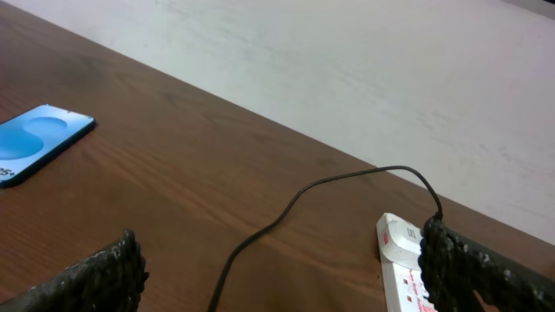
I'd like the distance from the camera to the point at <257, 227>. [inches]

I'd estimate 13 inches.

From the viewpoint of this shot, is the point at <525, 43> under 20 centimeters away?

no

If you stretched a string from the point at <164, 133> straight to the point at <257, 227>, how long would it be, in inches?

Straight line: 9 inches.

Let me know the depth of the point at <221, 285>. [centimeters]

I'd estimate 26 centimeters.

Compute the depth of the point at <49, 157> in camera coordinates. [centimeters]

Looks like 32 centimeters.

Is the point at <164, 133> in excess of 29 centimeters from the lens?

yes

